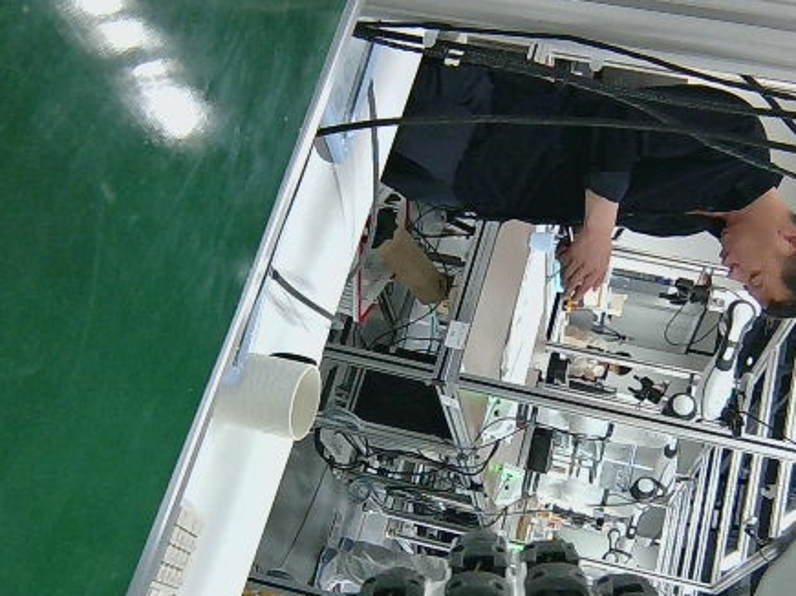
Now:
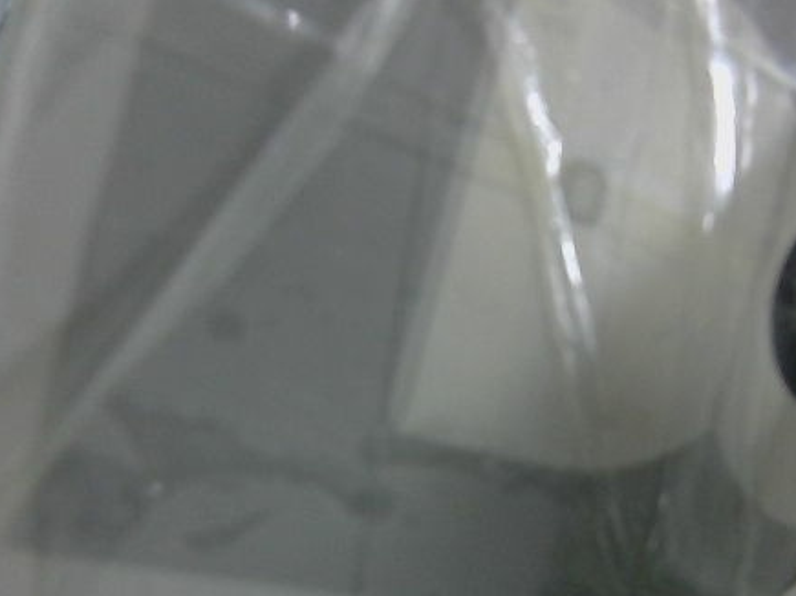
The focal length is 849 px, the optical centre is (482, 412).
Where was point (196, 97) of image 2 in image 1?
out of view
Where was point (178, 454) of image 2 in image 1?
out of view
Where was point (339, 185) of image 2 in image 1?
out of view
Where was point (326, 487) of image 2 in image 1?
out of view
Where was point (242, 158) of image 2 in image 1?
out of view
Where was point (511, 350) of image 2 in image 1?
out of view
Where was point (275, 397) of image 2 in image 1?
out of view
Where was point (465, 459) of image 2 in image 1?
out of view
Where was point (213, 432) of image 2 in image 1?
out of view
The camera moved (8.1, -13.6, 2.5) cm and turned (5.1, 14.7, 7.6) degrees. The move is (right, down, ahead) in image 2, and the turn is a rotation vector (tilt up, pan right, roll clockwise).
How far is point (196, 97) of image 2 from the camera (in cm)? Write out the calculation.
Match in image 1: out of view, so can't triangulate
Estimated depth: about 16.3 cm
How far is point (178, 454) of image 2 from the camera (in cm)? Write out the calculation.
Match in image 1: out of view, so can't triangulate
Estimated depth: about 16.5 cm
